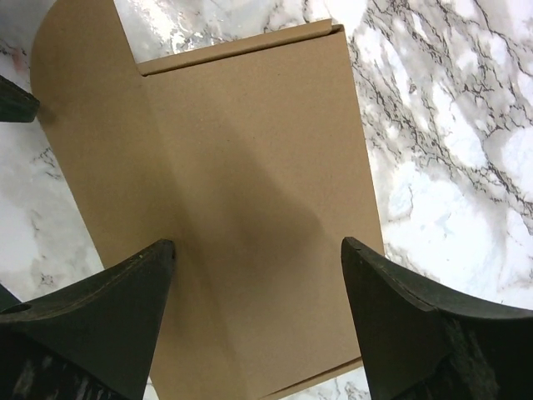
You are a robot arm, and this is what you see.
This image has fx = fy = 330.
- Fingertips: closer than 3.3 inches to the paper box seen at (250, 167)?
- yes
